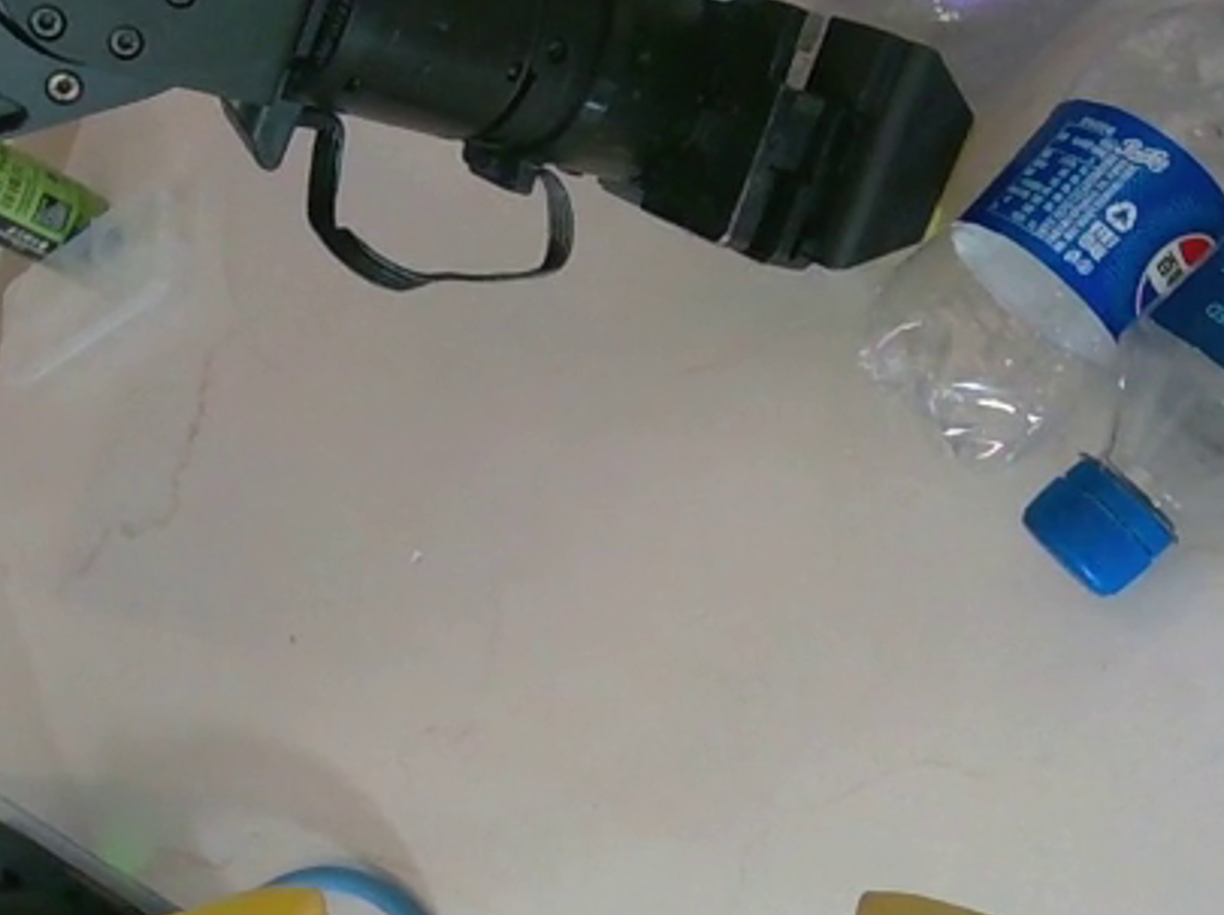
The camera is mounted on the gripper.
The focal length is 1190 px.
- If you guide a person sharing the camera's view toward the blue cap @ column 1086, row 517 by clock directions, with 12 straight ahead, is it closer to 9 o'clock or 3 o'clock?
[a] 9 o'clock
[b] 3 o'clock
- [b] 3 o'clock
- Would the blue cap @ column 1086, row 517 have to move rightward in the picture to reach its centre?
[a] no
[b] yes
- [a] no
